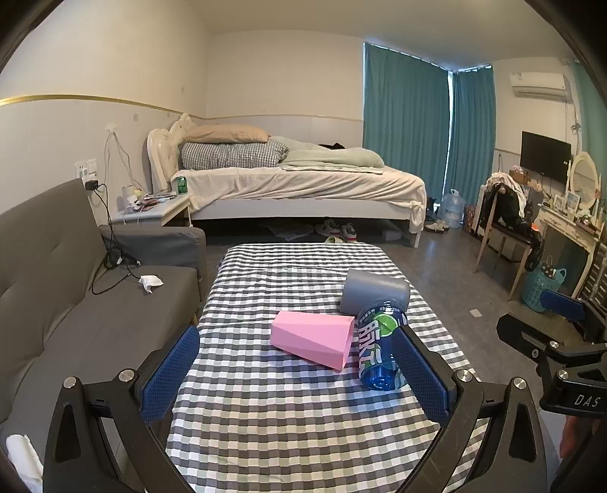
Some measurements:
- depth difference (pixel [436, 218] farther than pixel [420, 199]): 3.6 feet
- depth difference (pixel [329, 89] farther than pixel [461, 377]): 7.7 feet
- depth difference (pixel [104, 212] farther than pixel [400, 403]): 2.3 feet
- lens-to-pixel [181, 121] distance: 5.6 feet
- 3D distance between pixel [329, 89] and pixel [461, 377]: 10.8 feet
- Distance (pixel [181, 121], pixel [420, 199]): 7.2 feet
